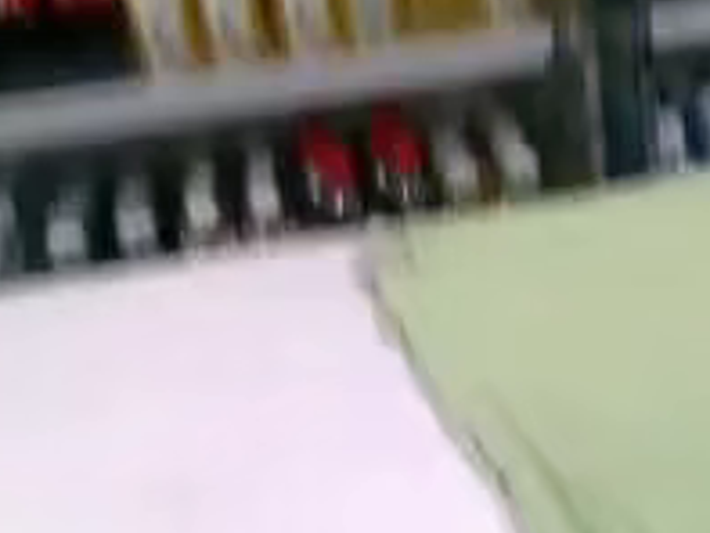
Checking: how far is the surface at (311, 329) from my camera right now (centimeters)? Roughly is fine. Number only.
=> 50
Checking: how far is the surface at (664, 109) from my camera right now (centimeters)? Roughly is fine. Number only.
=> 142
Checking: how far is the surface at (668, 459) from my camera right now (centimeters)? Roughly is fine. Number only.
=> 38
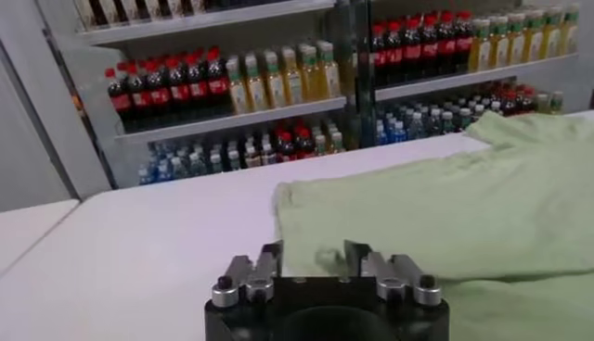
Checking: how far is the surface at (354, 60) from my camera right now (centimeters)? Roughly is fine. Number only.
=> 106
Checking: how far is the surface at (149, 244) from my camera right now (centimeters)? Roughly is fine. Number only.
=> 36
Checking: how far is the surface at (307, 23) from my camera right now (centimeters)? Roughly is fine. Number only.
=> 137
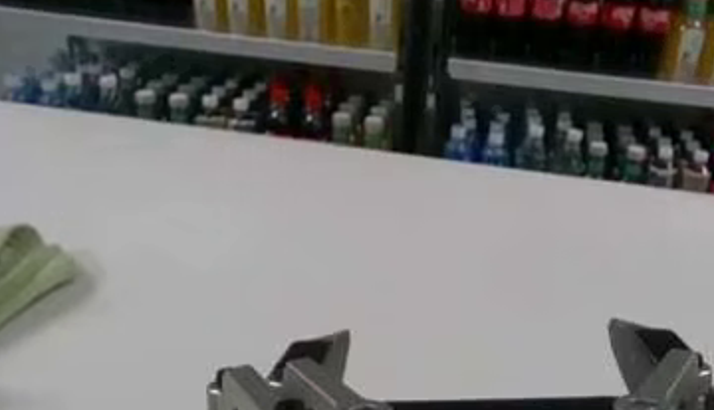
Checking: how far is the surface at (707, 181) from my camera right now (centimeters)? Roughly is fine. Number only.
=> 128
Checking: how far is the surface at (118, 169) from my camera right now (centimeters)? Roughly is fine. Number only.
=> 61
Checking: how far is the surface at (711, 169) from my camera right now (centimeters)? Roughly is fine. Number only.
=> 129
